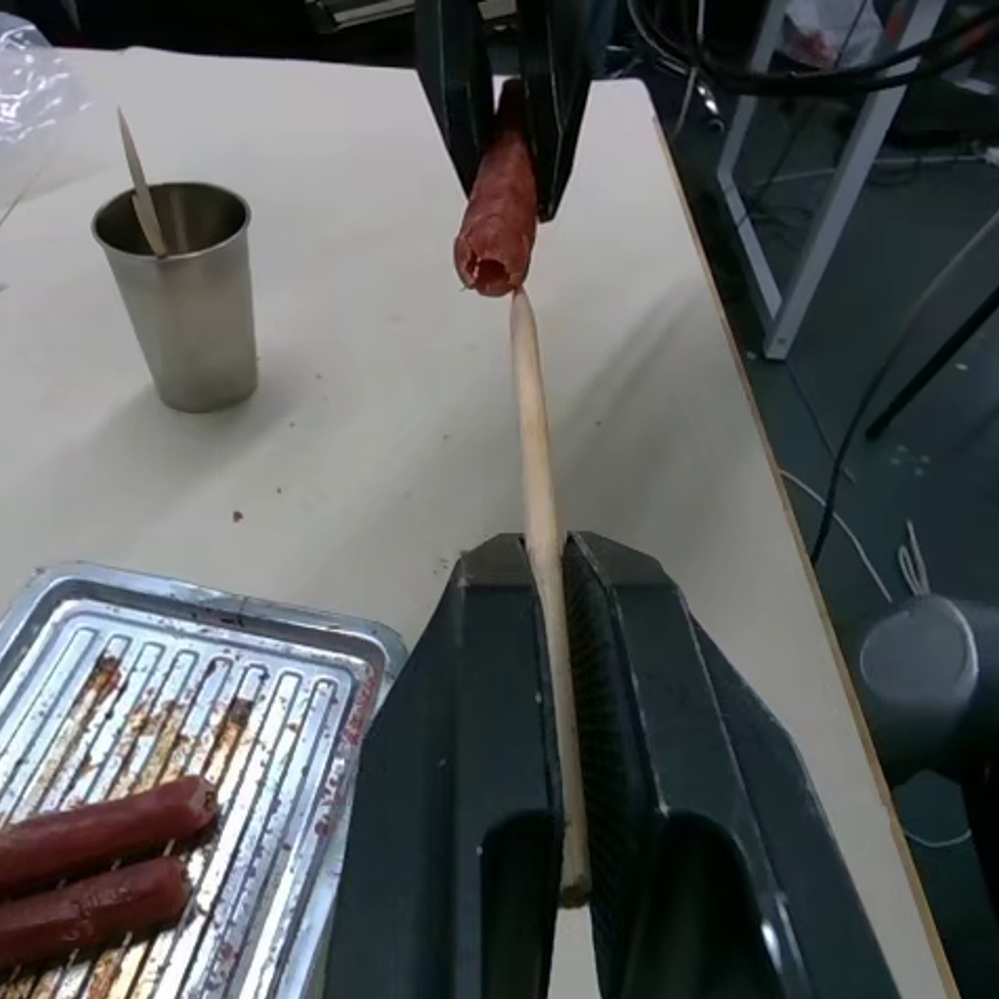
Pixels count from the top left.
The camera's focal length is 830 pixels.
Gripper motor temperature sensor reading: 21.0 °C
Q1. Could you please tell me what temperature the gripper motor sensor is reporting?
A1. The gripper motor temperature sensor is reporting 21.0 °C.

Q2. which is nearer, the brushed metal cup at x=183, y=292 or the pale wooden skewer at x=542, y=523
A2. pale wooden skewer

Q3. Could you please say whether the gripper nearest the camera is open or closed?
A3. The gripper nearest the camera is closed around a wooden stick.

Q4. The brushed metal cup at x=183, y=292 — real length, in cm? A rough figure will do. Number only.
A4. 10

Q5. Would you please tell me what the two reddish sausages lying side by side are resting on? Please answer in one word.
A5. Tray

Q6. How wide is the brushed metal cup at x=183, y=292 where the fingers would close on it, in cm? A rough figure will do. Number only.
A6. 5

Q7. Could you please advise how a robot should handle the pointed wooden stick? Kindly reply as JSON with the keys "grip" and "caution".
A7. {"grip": "Hold it firmly but gently around the shaft, away from the tip", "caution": "Keep the sharp end away from people and avoid bending the stick so it does not snap"}

